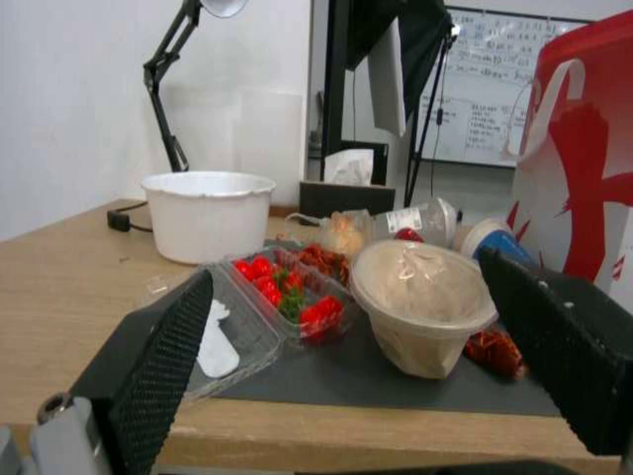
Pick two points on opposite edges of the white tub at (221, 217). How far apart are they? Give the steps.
Actual size ≈ 17.9 cm
Edge pixels: (151, 217), (267, 217)
Size in the image = 267 − 151 = 116 px
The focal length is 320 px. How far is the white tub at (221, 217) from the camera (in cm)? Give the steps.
Depth = focal length × actual size / size in the image = 320 × 17.9 / 116 = 49.4 cm
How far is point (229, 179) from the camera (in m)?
0.658
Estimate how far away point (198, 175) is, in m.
0.644
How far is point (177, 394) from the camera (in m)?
0.091
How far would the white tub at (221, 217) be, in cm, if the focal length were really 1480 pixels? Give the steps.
Depth = focal length × actual size / size in the image = 1480 × 17.9 / 116 = 228.4 cm
